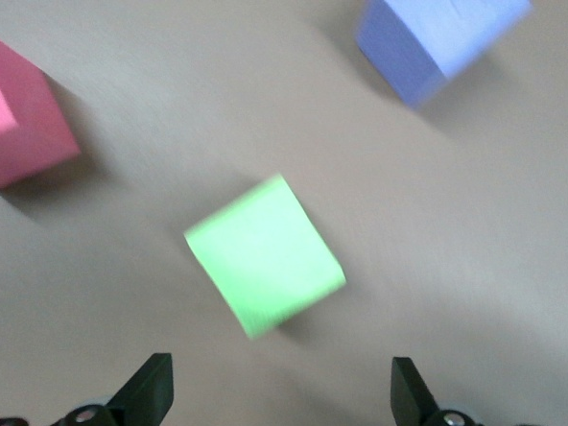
The red block seen at (35, 139): how far in front of the fingers, along the direction the hand points in meters? Round it. 0.04
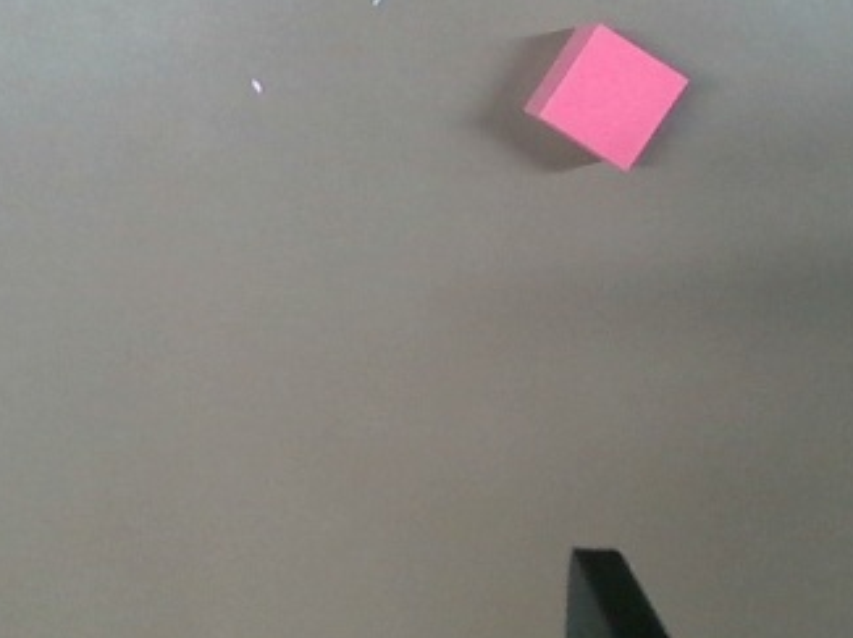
The pink block seen at (607, 93): how far in front of the fingers, along the direction the hand points in meters? Round it. 0.40
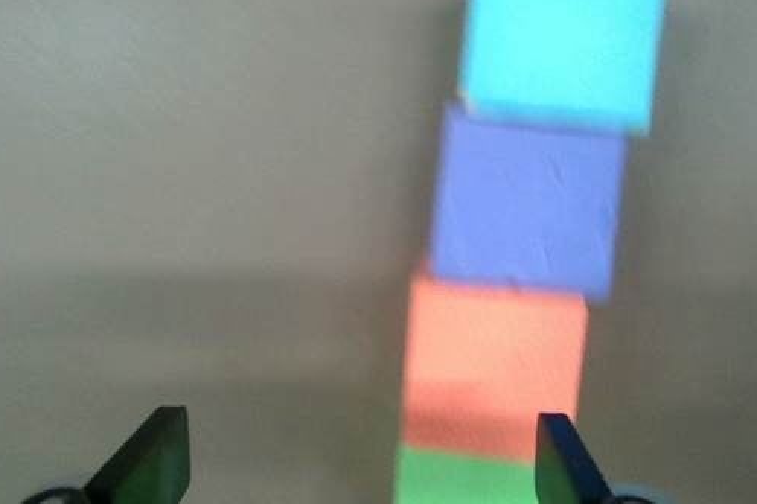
The red block seen at (495, 355): how far in front of the fingers, along the direction the hand points in meters? Round it. 0.04
